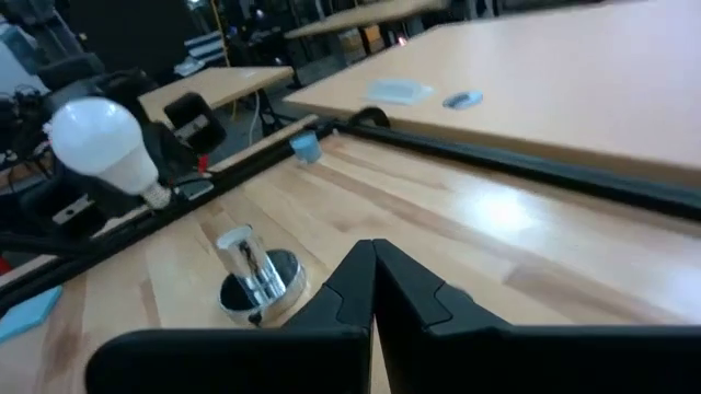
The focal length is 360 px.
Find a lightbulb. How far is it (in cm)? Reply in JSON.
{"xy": [99, 147], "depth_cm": 26.2}
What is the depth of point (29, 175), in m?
1.587
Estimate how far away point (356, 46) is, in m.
4.626
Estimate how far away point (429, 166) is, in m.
0.522
